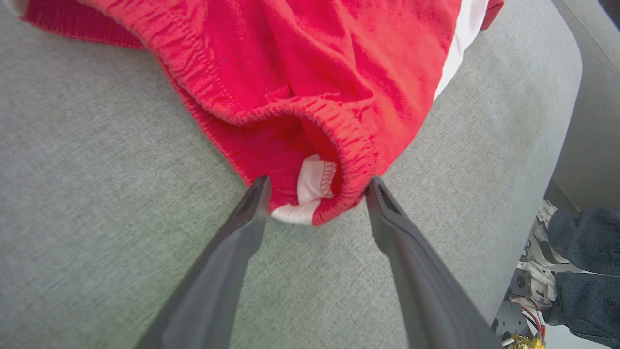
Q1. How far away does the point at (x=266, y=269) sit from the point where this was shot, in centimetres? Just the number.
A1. 11.3

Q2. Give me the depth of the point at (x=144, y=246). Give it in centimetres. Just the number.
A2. 9.8

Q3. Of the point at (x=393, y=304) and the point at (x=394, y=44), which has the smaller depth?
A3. point at (x=393, y=304)

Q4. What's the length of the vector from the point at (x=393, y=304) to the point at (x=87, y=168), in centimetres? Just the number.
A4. 16.6

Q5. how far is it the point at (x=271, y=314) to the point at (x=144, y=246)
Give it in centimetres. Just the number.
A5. 6.4

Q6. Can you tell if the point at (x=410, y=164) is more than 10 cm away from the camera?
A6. Yes

